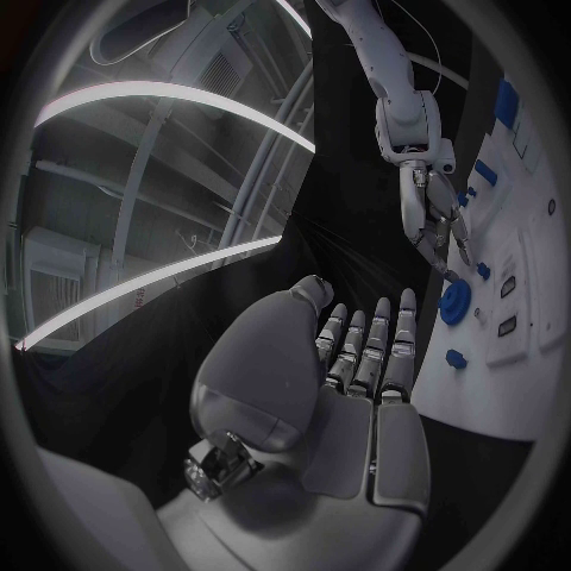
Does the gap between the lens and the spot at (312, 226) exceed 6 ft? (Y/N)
N
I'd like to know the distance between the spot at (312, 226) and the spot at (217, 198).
5 ft
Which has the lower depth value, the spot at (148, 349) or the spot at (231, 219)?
The spot at (148, 349)
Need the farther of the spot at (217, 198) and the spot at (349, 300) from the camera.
The spot at (217, 198)
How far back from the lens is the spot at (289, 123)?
7 ft
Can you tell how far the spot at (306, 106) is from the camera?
7 ft
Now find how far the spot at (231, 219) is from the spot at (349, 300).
7 ft
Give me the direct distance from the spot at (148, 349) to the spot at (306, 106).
11 ft
